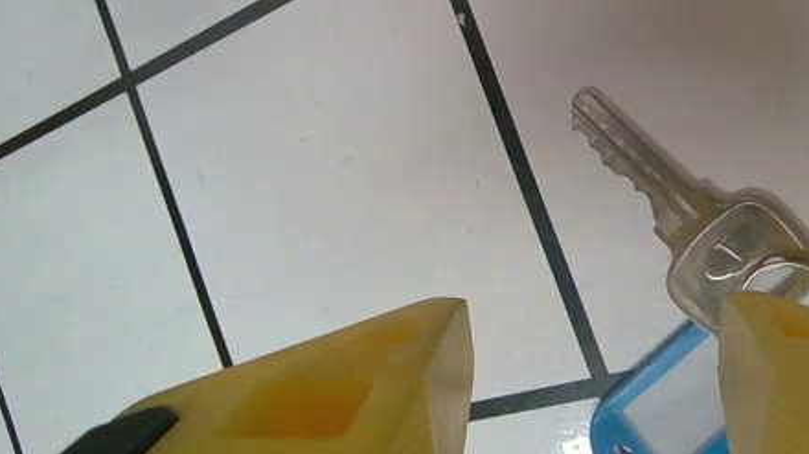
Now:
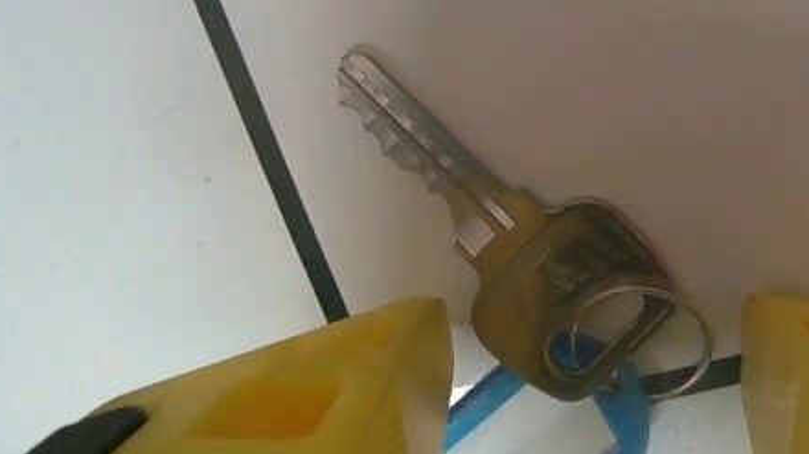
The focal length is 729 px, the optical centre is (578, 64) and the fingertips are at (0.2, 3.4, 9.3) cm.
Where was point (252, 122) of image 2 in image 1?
[510, 144]
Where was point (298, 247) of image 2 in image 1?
[540, 234]
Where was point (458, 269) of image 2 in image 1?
[657, 247]
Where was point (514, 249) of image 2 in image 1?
[697, 233]
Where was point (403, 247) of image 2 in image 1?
[616, 232]
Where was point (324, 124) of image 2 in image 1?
[561, 143]
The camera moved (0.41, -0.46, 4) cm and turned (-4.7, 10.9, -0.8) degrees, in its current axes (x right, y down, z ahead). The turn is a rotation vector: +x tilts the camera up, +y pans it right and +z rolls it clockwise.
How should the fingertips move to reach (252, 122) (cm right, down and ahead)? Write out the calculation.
Match in image 1: (510, 144)
Lens distortion: small
Corrected for the turn = (510, 144) rotated by (4.7, -10.9, 0.8) degrees = (366, 84)
Disparity in x = 366 − 252 = 114 px
Pixels from centre = 366 − 578 = -212 px
Depth = (focal length × move right − pixels from centre × move ahead) / disparity = (729 × 0.41 − (-212) × 4) / 114 = (298.89 − (-848)) / 114 = 1146.89 / 114 = 10.1 cm
Right of the camera = (x − centre x) × depth / focal length = (252 − 578) × 10.1 / 729 = -4.5 cm
Down from the camera = (y − centre y) × depth / focal length = (122 − 64) × 10.1 / 729 = 0.8 cm
From the fingertips = (right, down, depth) − fingertips = (-4.5, 0.8, 10.1) − (0.2, 3.4, 9.3) = (-4.7, -2.6, 0.8) cm
Between the fingers? no
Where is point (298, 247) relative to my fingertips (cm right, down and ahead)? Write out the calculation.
Match in image 1: (540, 234)
Lens distortion: small
Corrected for the turn = (540, 234) rotated by (4.7, -10.9, 0.8) degrees = (397, 174)
Disparity in x = 397 − 298 = 99 px
Pixels from centre = 397 − 578 = -181 px
Depth = (focal length × move right − pixels from centre × move ahead) / disparity = (729 × 0.41 − (-181) × 4) / 99 = (298.89 − (-724)) / 99 = 1022.89 / 99 = 10.3 cm
Right of the camera = (x − centre x) × depth / focal length = (298 − 578) × 10.3 / 729 = -4.0 cm
Down from the camera = (y − centre y) × depth / focal length = (247 − 64) × 10.3 / 729 = 2.6 cm
From the fingertips = (right, down, depth) − fingertips = (-4.0, 2.6, 10.3) − (0.2, 3.4, 9.3) = (-4.2, -0.8, 1.0) cm
Between the fingers? maybe
